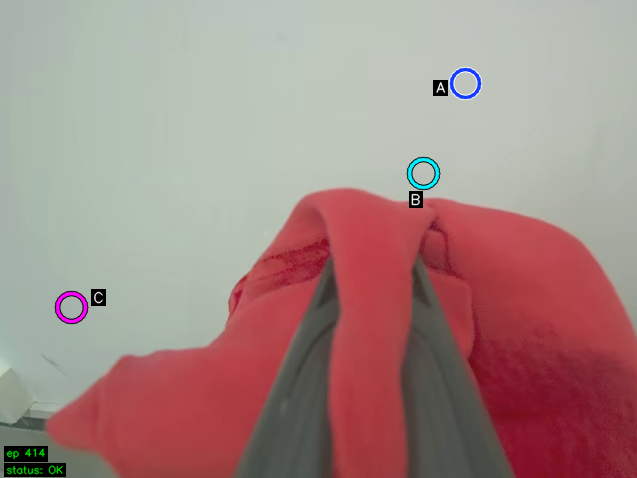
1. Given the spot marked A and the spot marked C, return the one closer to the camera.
The spot marked A.
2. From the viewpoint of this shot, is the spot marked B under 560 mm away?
Yep.
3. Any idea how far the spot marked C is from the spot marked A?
roughly 595 mm
